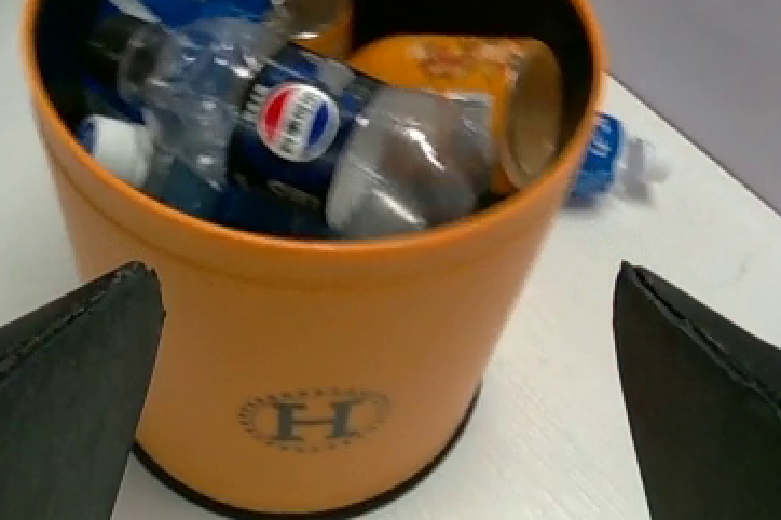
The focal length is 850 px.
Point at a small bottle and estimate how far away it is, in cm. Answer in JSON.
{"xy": [259, 113], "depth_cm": 28.6}
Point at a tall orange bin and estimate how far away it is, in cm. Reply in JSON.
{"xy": [318, 378], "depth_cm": 32.6}
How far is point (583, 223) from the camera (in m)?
0.617
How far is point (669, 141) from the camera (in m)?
0.682
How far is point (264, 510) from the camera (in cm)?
44.5
